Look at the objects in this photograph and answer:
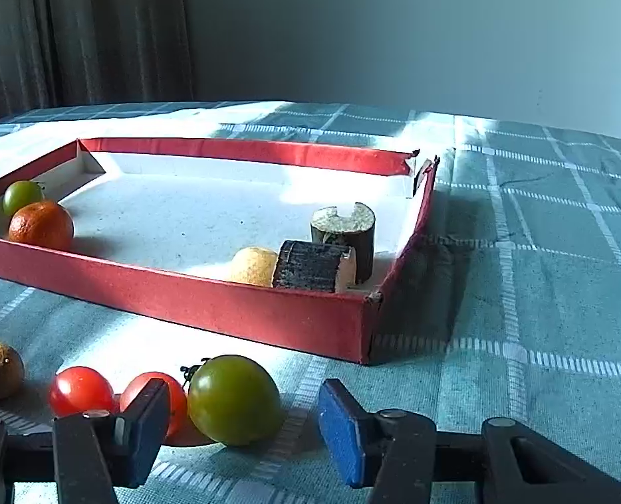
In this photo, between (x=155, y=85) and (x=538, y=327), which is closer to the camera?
(x=538, y=327)

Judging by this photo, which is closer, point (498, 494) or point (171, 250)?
point (498, 494)

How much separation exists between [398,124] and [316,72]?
28.49 inches

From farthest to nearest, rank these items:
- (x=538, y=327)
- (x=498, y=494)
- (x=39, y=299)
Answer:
(x=39, y=299), (x=538, y=327), (x=498, y=494)

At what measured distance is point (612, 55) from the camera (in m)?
0.844

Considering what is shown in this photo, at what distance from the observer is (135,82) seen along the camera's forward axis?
126.5 cm

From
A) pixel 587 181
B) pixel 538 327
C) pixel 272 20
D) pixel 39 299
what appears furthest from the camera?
pixel 272 20

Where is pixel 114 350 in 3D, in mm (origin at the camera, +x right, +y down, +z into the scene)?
(-93, 47, 222)

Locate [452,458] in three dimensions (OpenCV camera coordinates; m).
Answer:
(0.027, 0.038, 0.085)

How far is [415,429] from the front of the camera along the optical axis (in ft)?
0.288

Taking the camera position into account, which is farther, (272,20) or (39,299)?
(272,20)

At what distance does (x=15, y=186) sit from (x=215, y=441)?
0.909 feet

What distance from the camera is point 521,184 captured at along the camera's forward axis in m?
0.409

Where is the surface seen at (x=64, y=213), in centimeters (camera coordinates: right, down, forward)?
(-15.9, -2.6, 29.6)

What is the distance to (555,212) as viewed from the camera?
1.182ft

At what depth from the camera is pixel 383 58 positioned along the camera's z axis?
3.690 ft

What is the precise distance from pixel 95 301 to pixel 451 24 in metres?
1.029

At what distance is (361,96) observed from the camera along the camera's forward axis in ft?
3.923

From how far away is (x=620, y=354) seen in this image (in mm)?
212

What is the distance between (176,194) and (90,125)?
305mm

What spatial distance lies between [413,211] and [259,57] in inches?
42.58

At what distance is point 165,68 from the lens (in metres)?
1.352

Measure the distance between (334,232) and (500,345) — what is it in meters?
0.100
